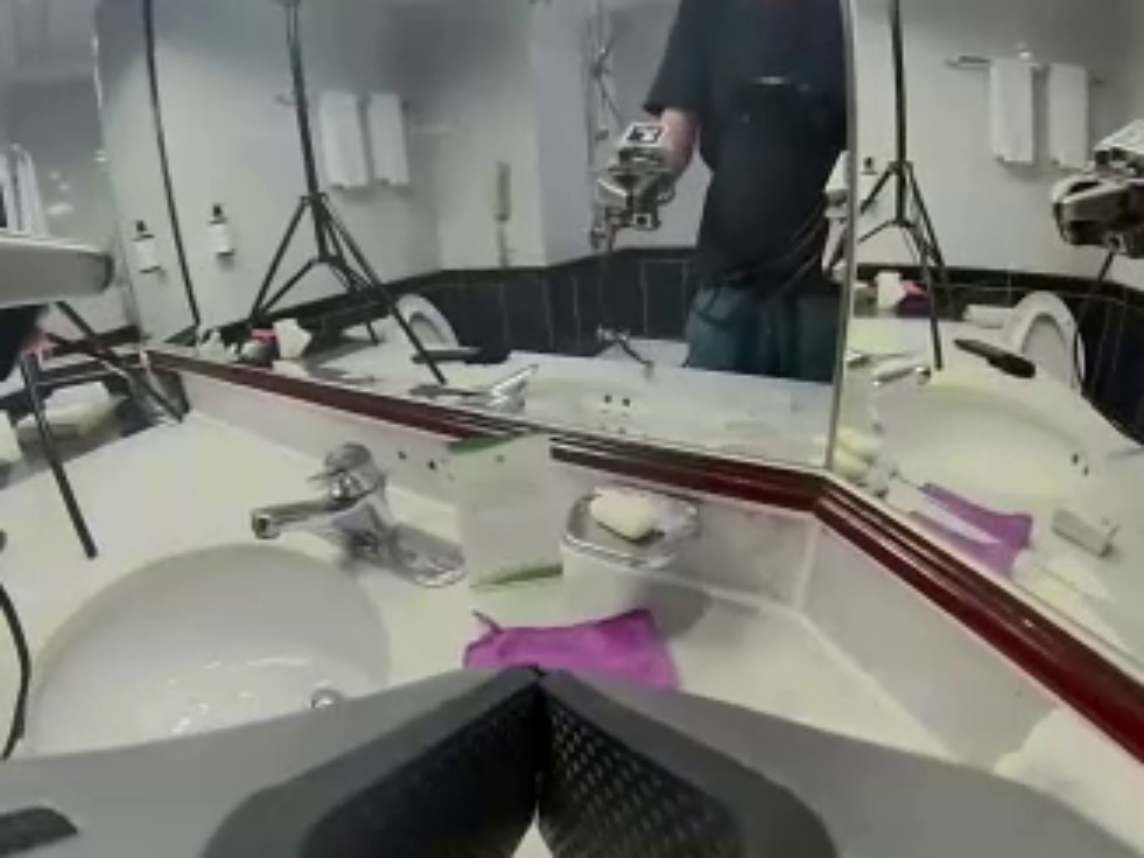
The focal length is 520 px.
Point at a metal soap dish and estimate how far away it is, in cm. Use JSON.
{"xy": [673, 516], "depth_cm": 42.1}
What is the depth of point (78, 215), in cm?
121.1
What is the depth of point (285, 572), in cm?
54.0
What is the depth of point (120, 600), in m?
0.49
